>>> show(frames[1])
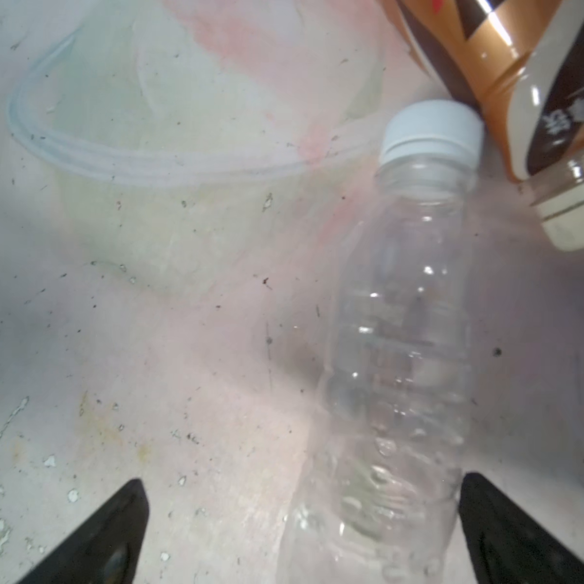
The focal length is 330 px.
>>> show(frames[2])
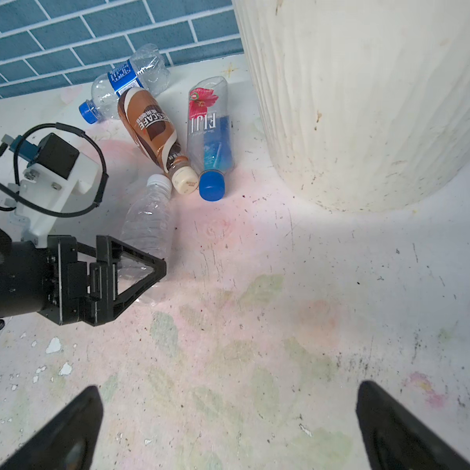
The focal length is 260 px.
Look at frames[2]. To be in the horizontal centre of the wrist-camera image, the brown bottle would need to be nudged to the right.
